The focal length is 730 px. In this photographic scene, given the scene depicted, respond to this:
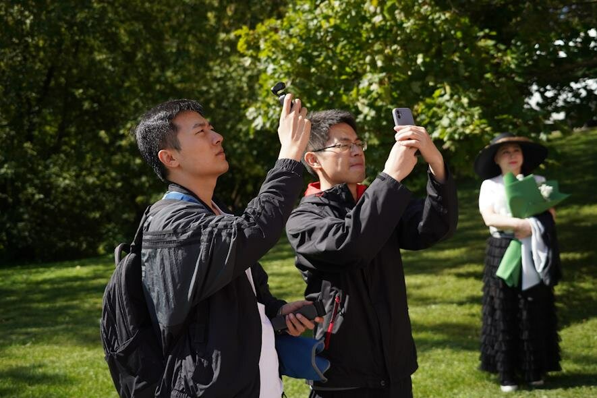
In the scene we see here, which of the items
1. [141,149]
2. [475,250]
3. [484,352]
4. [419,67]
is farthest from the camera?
[475,250]

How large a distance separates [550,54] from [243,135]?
8335 millimetres

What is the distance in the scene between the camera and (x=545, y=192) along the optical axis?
19.1 feet

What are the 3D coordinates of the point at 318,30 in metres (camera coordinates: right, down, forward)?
(0.23, -1.98, 8.61)

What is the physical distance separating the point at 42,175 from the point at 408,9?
34.4 feet

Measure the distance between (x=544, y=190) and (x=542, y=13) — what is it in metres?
3.25

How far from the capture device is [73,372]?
6645 millimetres

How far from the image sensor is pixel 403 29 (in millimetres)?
7922

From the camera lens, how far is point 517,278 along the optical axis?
19.1ft

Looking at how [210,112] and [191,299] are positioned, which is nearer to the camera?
[191,299]

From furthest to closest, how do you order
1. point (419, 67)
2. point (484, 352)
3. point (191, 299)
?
point (419, 67), point (484, 352), point (191, 299)

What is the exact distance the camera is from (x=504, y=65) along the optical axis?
308 inches

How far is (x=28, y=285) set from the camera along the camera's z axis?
37.6 feet

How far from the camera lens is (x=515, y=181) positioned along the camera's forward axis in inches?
223

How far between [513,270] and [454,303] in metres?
3.48

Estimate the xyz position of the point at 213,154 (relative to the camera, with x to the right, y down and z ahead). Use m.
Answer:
(-0.30, -0.16, 2.58)

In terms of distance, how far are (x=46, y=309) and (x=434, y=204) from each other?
781 centimetres

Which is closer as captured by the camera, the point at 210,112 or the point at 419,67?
the point at 419,67

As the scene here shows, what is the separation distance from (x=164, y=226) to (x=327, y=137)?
3.74 ft

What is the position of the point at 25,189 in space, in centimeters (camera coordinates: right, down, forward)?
(-585, -20, 1574)

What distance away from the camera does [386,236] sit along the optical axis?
2.72 meters

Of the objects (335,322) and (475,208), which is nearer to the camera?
(335,322)

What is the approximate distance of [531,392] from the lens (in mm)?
5752
